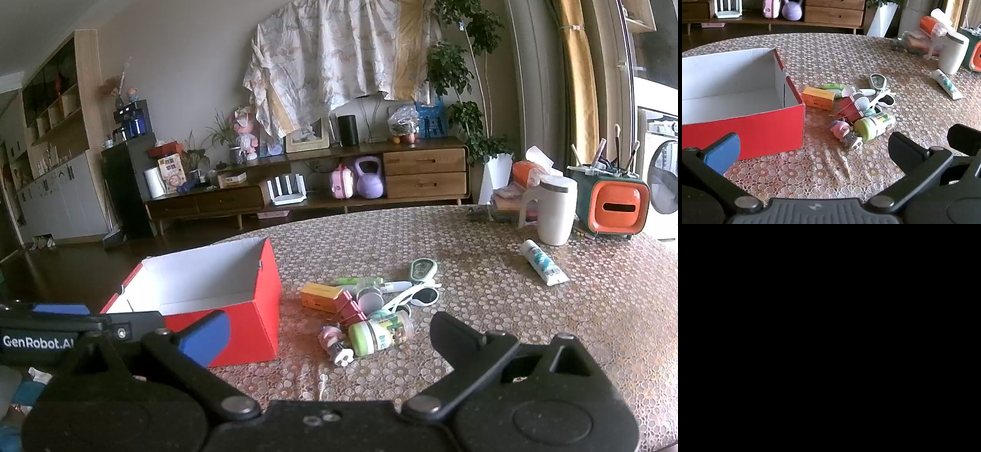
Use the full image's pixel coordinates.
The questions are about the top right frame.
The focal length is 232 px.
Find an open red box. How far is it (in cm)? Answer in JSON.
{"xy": [718, 129], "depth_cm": 31.0}
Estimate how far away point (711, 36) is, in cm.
196.1
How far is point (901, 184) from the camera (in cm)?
6.8
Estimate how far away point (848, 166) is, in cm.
38.4
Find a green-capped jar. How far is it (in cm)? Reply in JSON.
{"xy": [874, 125], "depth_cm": 42.0}
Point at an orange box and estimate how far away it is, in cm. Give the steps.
Pixel: (818, 97)
Edges: (815, 108), (819, 88)
Size in pixels = sqrt((819 - 815)^2 + (108 - 88)^2) = 20 px
Physical size: about 4.3 cm
Depth = focal length * physical size / size in pixels = 232 * 4.3 / 20 = 49.9 cm
